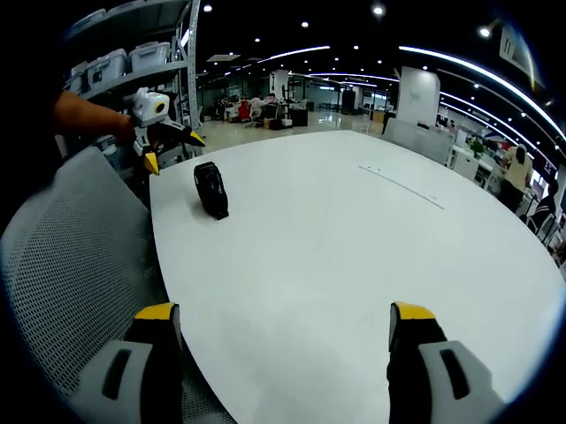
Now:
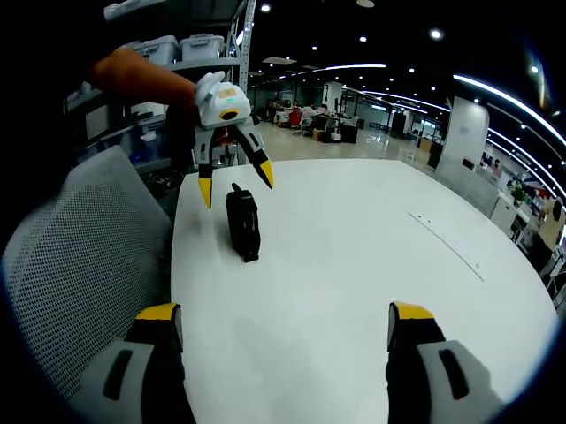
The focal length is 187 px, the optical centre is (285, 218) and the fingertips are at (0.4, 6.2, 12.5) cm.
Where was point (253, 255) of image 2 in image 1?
[224, 213]
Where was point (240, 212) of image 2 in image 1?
[206, 178]
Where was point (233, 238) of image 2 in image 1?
[203, 202]
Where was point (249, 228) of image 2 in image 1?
[217, 189]
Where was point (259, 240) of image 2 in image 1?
[227, 200]
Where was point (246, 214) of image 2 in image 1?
[212, 177]
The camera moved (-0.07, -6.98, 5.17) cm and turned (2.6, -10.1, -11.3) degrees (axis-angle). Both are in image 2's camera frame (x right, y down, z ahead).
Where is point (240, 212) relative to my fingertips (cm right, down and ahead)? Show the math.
Same point in image 1: (206, 178)
Lens distortion: too large to triangulate
Estimated depth ≈ 27.3 cm
Right of the camera ≈ -6.8 cm
Down from the camera ≈ -1.0 cm
From the fingertips = (right, down, depth) - fingertips = (-6.8, -1.0, 27.3) - (0.4, 6.2, 12.5) = (-7.2, -7.2, 14.8) cm
Is that point where the fingertips would close? no
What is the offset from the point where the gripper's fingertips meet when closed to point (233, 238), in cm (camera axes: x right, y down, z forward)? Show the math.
Same point in image 1: (203, 202)
Lens distortion: small
Without the rotation = (203, 202) rotated by (-2.6, 10.1, 11.3) degrees = (243, 199)
Disparity in y = 199 - 238 = -39 px
Pixels from centre = 199 - 218 = -19 px
Depth = (focal length * move down - pixels from centre * move ahead) / disparity = (187 * (-6.98) - (-19) * 5.17) / (-39) = (-1305.26 - (-98.23)) / (-39) = -1207.03 / (-39) = 30.9 cm
Right of the camera ≈ -9.0 cm
Down from the camera ≈ 3.3 cm
From the fingertips = (right, down, depth) - fingertips = (-9.0, 3.3, 30.9) - (0.4, 6.2, 12.5) = (-9.4, -2.9, 18.4) cm
Is that point where the fingertips would close? no
